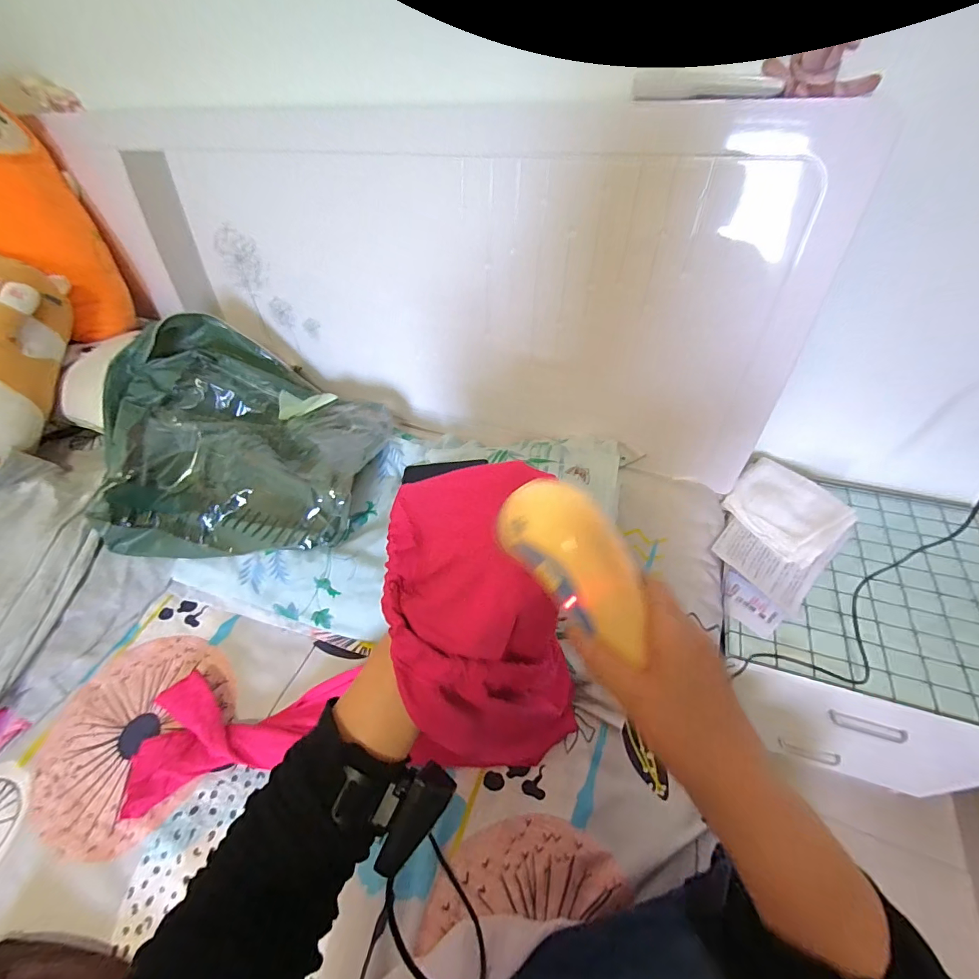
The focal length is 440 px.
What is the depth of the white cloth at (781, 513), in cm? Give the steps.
Endpoints: (737, 480), (833, 548)
Real size ≈ 21.0 cm
Apparent size = √((833 - 737)² + (548 - 480)²) = 118 px
Depth = focal length · real size / apparent size = 440 · 21.0 / 118 = 78.3 cm
